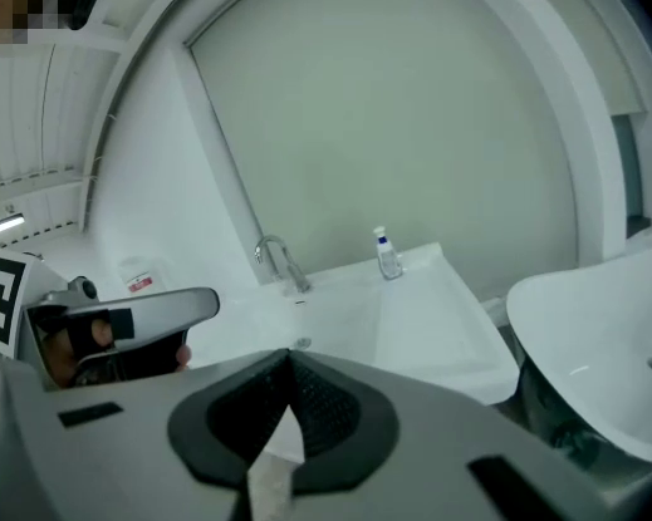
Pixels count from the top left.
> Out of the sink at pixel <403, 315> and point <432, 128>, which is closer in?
the sink at pixel <403, 315>
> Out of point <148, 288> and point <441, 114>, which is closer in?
point <441, 114>
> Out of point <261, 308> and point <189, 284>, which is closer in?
point <261, 308>
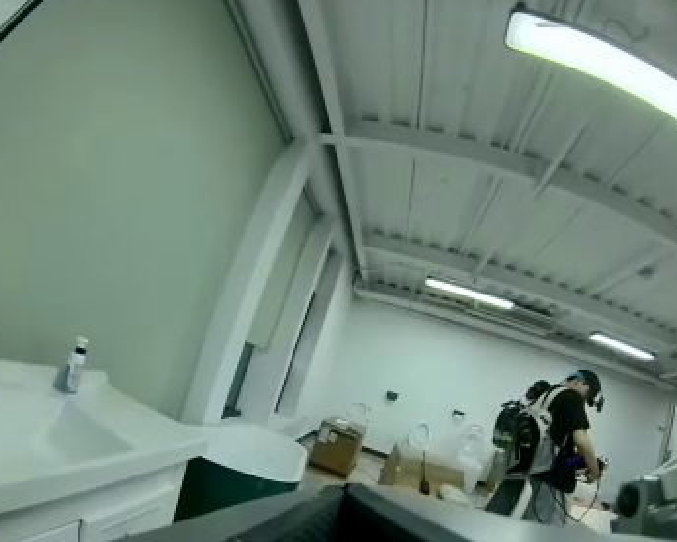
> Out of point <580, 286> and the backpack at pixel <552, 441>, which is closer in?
the backpack at pixel <552, 441>
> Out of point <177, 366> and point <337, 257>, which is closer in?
point <177, 366>
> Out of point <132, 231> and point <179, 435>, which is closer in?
point <179, 435>
